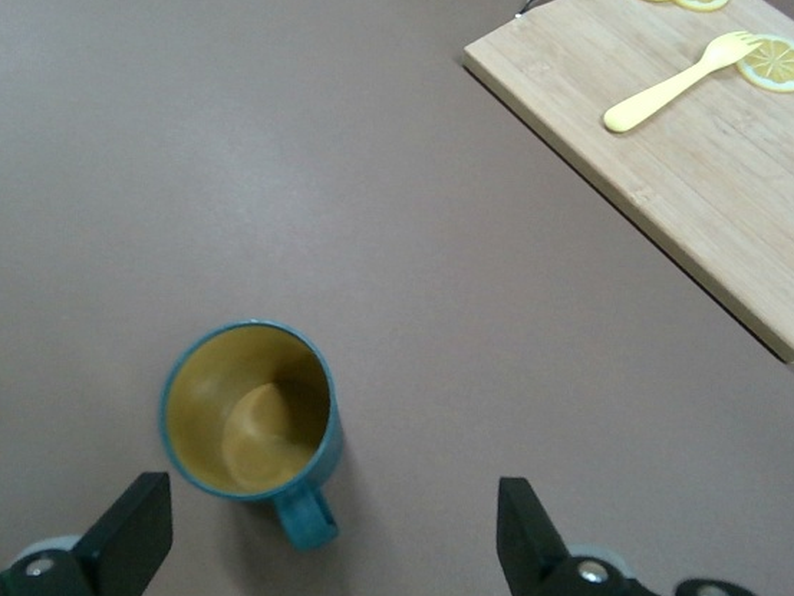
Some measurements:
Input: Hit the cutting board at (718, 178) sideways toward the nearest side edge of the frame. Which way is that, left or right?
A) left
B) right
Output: B
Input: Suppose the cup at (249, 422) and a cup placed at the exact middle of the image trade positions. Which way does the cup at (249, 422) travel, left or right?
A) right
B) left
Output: A
